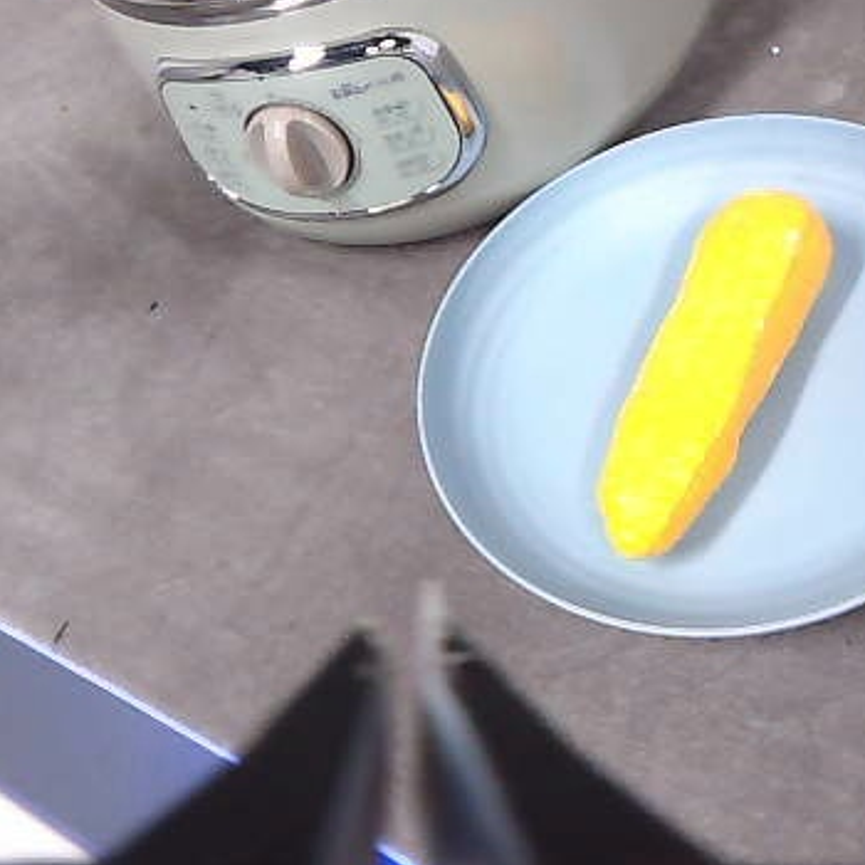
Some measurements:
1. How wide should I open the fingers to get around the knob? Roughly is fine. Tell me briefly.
Around 4cm, I'd say.
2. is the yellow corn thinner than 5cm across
yes
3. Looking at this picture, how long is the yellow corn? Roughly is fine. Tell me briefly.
Around 13cm, longest side.
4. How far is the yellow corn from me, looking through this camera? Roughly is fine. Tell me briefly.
Somewhere near 36cm.
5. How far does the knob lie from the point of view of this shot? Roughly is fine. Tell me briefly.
It's roughly 40cm from the lens.
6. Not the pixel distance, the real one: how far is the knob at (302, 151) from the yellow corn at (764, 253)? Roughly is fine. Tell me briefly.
16cm or so.
